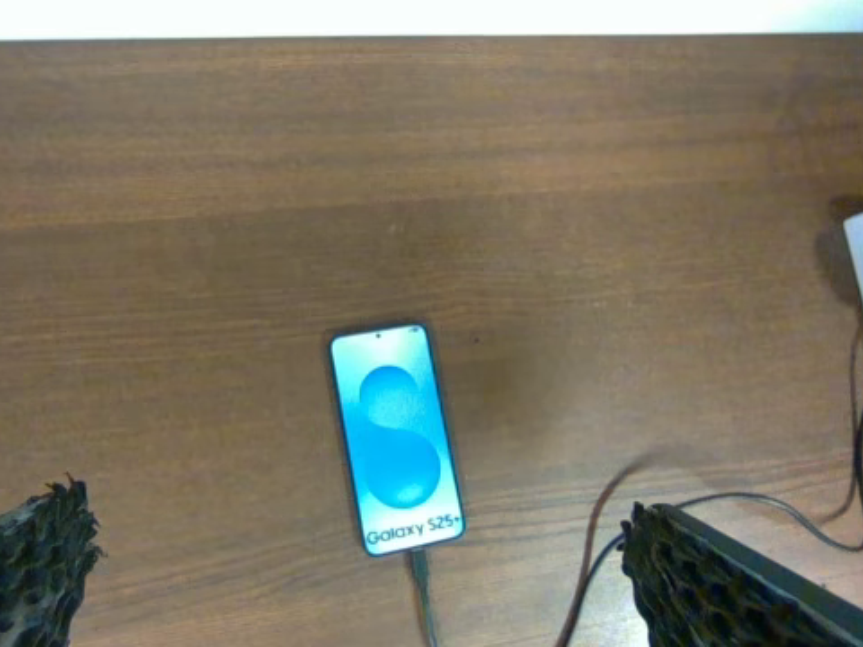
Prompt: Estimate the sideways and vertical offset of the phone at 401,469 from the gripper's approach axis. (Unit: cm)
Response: To line the gripper up with the phone at 401,469 in its own frame, it should move 2.3 cm to the right and 20.6 cm down.

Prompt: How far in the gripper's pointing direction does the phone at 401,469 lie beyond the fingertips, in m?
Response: The approach depth from the fingertips to the phone at 401,469 is about 0.259 m.

